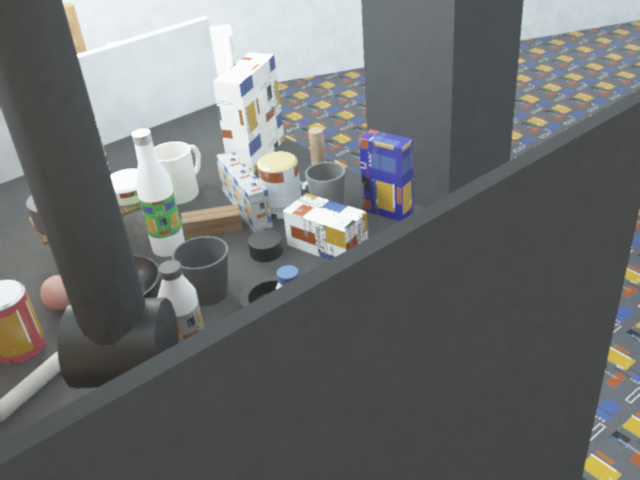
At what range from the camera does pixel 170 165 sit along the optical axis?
1.364 metres

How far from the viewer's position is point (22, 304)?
1028 mm

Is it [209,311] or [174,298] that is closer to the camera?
[174,298]

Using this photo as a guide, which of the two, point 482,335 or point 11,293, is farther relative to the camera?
point 11,293

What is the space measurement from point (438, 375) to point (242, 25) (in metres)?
3.479

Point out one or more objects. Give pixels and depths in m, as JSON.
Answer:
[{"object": "cylinder", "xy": [317, 145], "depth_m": 1.444}, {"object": "box", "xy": [250, 108], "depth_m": 1.435}]

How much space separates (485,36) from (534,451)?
1497 mm

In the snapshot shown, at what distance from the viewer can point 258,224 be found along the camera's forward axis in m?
1.300

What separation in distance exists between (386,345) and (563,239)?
29.9cm

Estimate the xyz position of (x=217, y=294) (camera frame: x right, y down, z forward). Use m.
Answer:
(-0.165, 0.088, 1.134)

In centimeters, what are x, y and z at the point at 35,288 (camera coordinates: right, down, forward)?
(-49.2, 8.4, 121.9)

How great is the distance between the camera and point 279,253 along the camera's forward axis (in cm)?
123.4

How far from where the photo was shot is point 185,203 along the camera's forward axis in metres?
1.415

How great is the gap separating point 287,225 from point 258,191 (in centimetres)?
8.7

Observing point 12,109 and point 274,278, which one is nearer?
point 12,109

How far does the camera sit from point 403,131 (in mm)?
2496

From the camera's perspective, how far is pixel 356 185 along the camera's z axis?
4.660ft

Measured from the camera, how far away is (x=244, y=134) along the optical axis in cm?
144.5
